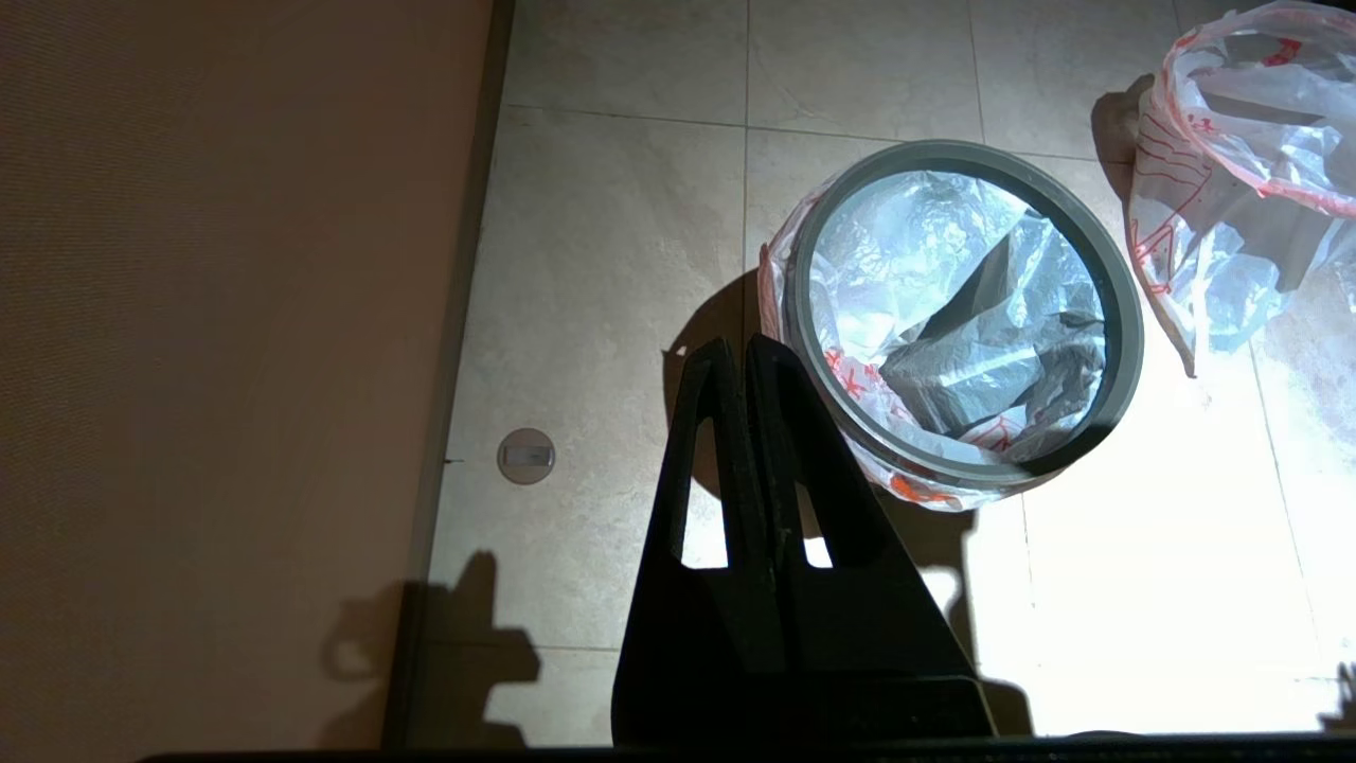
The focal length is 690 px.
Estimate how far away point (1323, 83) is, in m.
0.691
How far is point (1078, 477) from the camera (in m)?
0.750
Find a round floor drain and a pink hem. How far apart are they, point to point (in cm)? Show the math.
Round floor drain: at (527, 456), depth ≈ 70.2 cm
Pink hem: at (1265, 189), depth ≈ 69.9 cm
Offset in the image plane ≈ 80.5 cm
Depth offset = 70.2 - 69.9 = 0.3 cm
Distance = √(offset in the image plane² + depth offset²) = √(80.5² + 0.3²) = 80.5 cm
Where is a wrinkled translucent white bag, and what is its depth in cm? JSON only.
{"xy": [923, 245], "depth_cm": 54.0}
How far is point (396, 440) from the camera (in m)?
0.583
